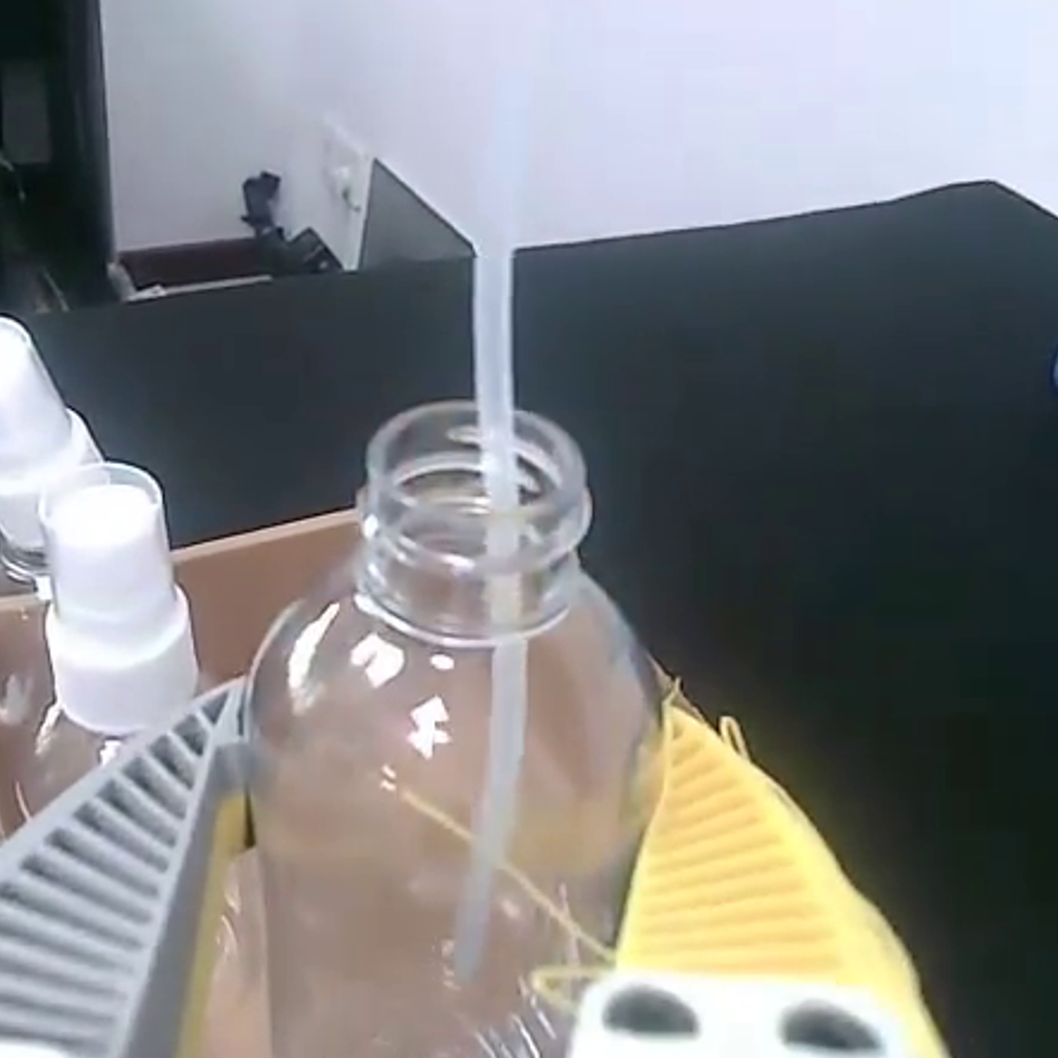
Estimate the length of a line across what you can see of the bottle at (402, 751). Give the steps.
True span ≈ 4.1 cm
Opposite edges: (251, 756), (659, 745)
Span in pixels = √((659 - 251)² + (756 - 745)²) = 408 px
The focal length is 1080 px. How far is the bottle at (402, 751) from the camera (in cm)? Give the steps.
Depth = focal length × true span / span in pixels = 1080 × 4.1 / 408 = 10.9 cm
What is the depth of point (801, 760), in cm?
32.7
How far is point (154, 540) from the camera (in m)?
0.17
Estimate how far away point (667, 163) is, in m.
0.91
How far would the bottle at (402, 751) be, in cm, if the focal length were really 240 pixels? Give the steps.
Depth = focal length × true span / span in pixels = 240 × 4.1 / 408 = 2.4 cm
